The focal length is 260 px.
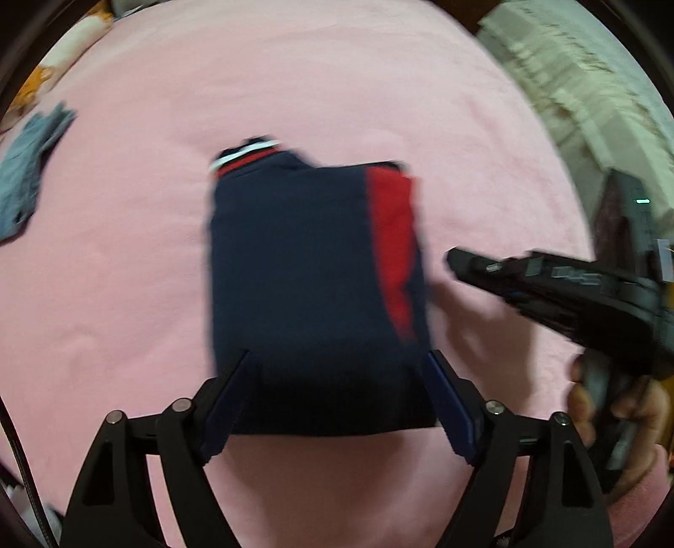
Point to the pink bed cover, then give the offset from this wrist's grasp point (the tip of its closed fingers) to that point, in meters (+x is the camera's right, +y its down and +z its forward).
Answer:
[127, 253], offset (-0.201, -0.065, 0.061)

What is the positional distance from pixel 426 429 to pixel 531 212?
0.986 feet

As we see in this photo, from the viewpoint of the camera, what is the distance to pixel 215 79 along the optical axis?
25.5 cm

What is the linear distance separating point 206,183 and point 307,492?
0.299m

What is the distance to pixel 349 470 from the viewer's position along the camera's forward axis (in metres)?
0.181

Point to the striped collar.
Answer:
(249, 156)

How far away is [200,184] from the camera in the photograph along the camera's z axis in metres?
0.217

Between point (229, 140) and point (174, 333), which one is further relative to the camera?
point (229, 140)

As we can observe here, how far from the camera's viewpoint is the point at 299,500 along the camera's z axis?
6.62 inches

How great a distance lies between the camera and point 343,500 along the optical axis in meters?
0.173

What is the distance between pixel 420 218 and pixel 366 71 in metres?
0.263

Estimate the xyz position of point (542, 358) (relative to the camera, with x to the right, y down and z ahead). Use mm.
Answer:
(247, 87, 226)

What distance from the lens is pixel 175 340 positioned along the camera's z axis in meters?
0.185

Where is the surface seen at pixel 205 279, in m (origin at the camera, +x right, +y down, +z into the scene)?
(-0.108, -0.005, 0.200)

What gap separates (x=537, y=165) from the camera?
0.970 ft

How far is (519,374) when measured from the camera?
0.218 meters

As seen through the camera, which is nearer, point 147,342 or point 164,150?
point 147,342

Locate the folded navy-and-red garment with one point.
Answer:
[312, 287]

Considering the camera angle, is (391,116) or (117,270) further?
(391,116)

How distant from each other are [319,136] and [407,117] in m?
0.126
